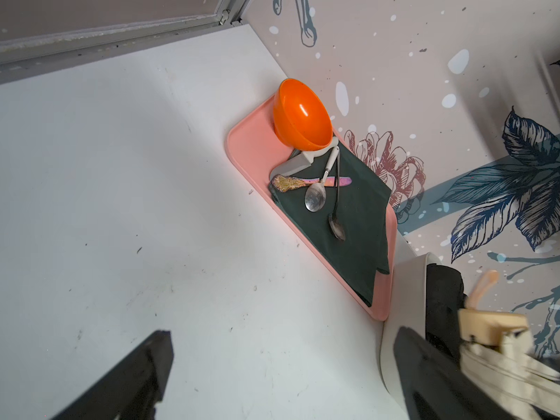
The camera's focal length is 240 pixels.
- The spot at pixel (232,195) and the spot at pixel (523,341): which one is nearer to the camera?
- The spot at pixel (523,341) is the nearer one.
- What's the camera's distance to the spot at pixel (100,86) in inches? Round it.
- The camera is 9 inches from the spot at pixel (100,86).
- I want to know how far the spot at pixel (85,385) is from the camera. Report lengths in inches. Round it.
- The spot at pixel (85,385) sits about 7 inches away.
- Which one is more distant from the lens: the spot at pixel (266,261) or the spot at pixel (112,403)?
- The spot at pixel (266,261) lies farther out.
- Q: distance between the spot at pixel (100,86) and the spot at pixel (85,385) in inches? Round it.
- Just about 10 inches.
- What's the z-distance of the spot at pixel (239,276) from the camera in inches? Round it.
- Maybe 10 inches.
